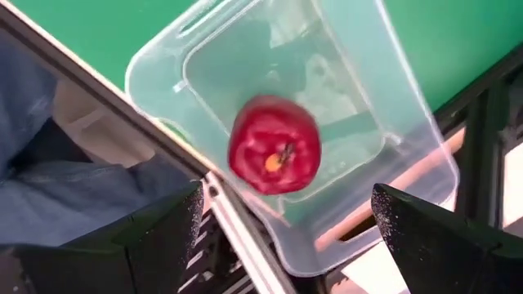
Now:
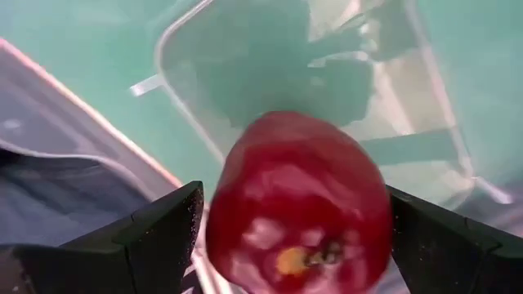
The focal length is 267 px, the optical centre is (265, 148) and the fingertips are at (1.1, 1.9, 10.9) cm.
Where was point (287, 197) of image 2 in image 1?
[267, 128]
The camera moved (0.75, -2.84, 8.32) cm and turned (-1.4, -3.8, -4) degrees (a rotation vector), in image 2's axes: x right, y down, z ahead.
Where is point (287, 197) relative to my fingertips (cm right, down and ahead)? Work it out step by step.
In image 1: (267, 128)
Lens distortion: small
Without the rotation = (267, 128) rotated by (1.4, 3.8, 4) degrees = (286, 122)
Parallax in y = 122 - 197 = -75 px
Pixels from centre = 122 - 148 = -26 px
Depth = (focal length * move down - pixels from centre * move ahead) / parallax = (267 * (-2.84) - (-26) * 8.32) / (-75) = (-758.28 - (-216.32)) / (-75) = -541.96 / (-75) = 7.2 cm
Right of the camera = (x - centre x) * depth / focal length = (287 - 265) * 7.2 / 267 = 0.6 cm
Down from the camera = (y - centre y) * depth / focal length = (197 - 148) * 7.2 / 267 = 1.3 cm
Offset = (right, down, depth) - fingertips = (0.6, 1.3, 7.2) - (1.1, 1.9, 10.9) = (-0.5, -0.6, -3.7) cm
Would closing now pinch that exact spot? maybe
